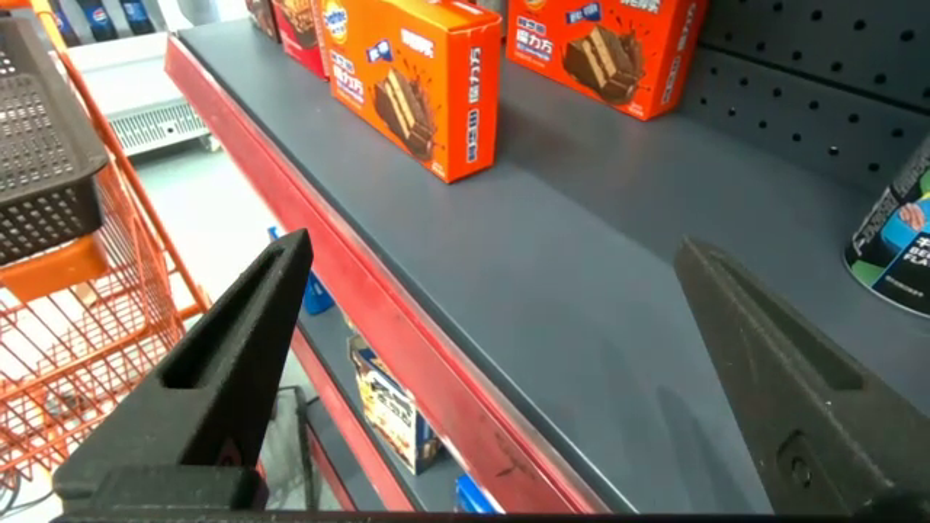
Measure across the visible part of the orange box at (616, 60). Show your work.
Real size ≈ 17.8 cm
Edge pixels: (512, 60), (689, 60)
Apparent size = 689 - 512 = 177 px
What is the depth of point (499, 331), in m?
0.254
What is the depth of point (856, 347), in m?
0.244
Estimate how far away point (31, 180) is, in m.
0.423
